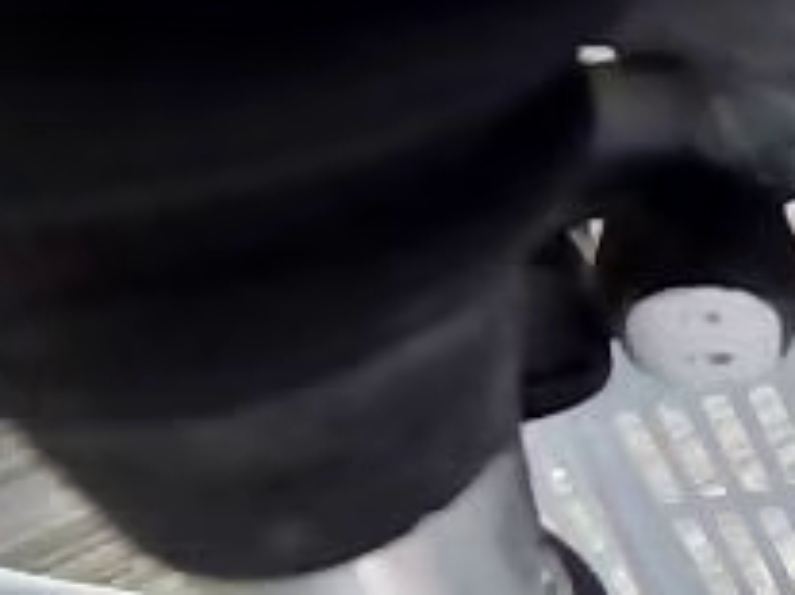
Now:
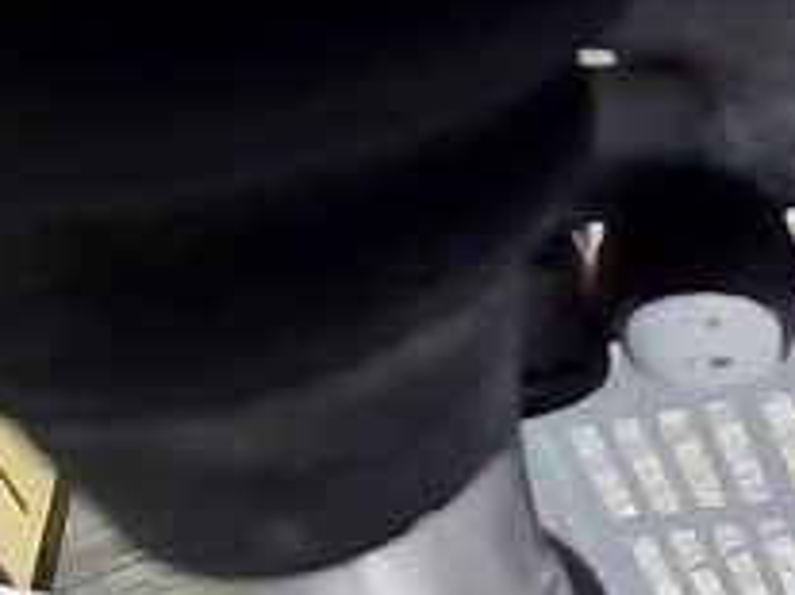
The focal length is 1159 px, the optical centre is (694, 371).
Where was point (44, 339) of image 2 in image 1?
on the gripper
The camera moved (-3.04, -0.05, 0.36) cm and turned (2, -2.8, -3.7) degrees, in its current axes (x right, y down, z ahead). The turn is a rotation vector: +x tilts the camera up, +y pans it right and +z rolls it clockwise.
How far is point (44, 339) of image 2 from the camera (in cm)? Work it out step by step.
Match in image 1: it moves with the camera, so can't triangulate
Estimated depth ≈ 6.2 cm
